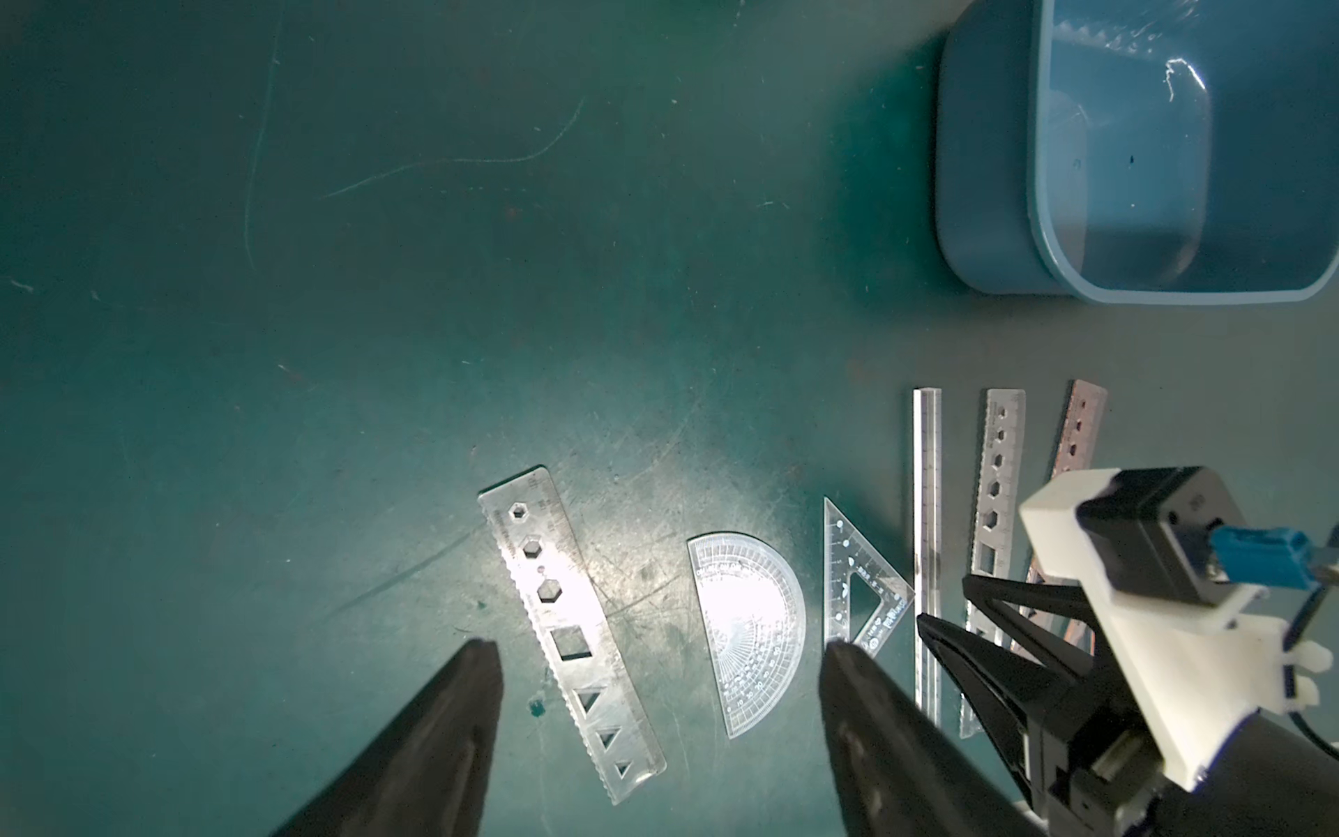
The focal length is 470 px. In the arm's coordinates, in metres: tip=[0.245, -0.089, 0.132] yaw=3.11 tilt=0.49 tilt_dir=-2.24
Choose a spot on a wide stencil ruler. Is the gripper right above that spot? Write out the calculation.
Wide stencil ruler: pixel (523, 507)
Spot straight below the gripper: (580, 503)
Gap right in the image ≈ -0.024 m
Gap up in the image ≈ 0.000 m
Image right, in the arm's axes = (cos(yaw), sin(yaw)) = (cos(3.11), sin(3.11)) = (-1.000, 0.032)
Image up, in the arm's axes = (-sin(yaw), cos(yaw)) = (-0.032, -1.000)
Move = gap right * image right + gap up * image up = -0.024 * (-1.000, 0.032) + 0.000 * (-0.032, -1.000) = (0.024, -0.001) m
Goal = tip + move = (0.245, -0.089) + (0.024, -0.001) = (0.269, -0.090) m
Distance to move = sqrt(0.024^2 + (-0.001)^2) = 0.024 m
Lined up (within 0.02 m)? 0.024 >= 0.02, so no
